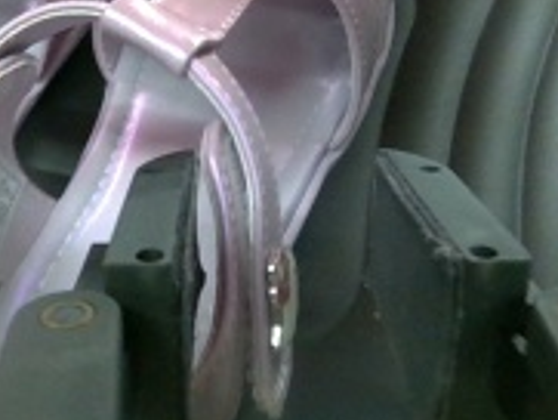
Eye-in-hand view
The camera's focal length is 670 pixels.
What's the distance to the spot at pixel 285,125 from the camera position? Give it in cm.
15.2 centimetres.
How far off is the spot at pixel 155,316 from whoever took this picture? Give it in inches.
3.0 inches.
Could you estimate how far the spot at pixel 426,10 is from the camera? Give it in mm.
199 millimetres.
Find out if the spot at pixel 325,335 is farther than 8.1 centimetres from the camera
Yes.
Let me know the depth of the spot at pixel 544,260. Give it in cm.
16.0 centimetres.
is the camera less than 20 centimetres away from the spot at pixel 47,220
Yes.
